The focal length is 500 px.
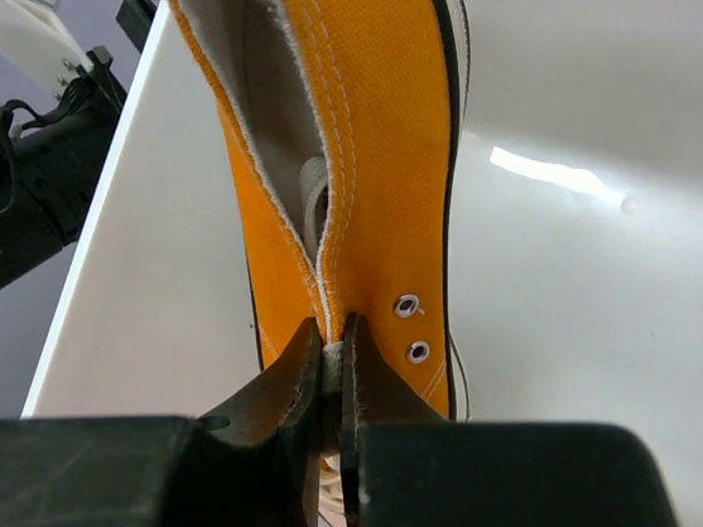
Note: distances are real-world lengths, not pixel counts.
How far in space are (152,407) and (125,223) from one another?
0.309 feet

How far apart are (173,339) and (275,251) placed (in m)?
0.12

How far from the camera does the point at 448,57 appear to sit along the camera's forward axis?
105 mm

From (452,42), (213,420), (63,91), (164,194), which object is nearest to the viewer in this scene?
(213,420)

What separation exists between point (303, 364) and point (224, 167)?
4.99 inches

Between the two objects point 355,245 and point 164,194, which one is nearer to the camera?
point 355,245

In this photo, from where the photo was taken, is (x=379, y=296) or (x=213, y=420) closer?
(x=213, y=420)

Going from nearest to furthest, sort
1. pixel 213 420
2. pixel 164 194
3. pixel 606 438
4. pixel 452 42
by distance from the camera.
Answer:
pixel 606 438, pixel 213 420, pixel 452 42, pixel 164 194

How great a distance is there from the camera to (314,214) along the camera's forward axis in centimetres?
11.9

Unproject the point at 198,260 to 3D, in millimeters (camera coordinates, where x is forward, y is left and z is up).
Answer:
(218, 67, 1)

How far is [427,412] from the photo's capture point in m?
0.08

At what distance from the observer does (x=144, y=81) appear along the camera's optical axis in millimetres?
172

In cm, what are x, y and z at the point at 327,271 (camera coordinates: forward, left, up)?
(12.0, 0.6, -0.2)

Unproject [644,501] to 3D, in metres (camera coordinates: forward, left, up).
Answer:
(0.030, -0.018, -0.015)

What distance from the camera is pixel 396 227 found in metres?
0.12

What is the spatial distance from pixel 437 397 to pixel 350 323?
0.05 m

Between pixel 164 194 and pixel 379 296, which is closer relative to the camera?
pixel 379 296

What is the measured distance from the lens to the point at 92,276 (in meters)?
0.19

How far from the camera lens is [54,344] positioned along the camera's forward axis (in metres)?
0.19

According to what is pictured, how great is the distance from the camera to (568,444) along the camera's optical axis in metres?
0.03

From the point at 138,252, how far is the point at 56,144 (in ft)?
0.30

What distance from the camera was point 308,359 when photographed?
10.6 cm

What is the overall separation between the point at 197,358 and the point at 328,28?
18.8cm
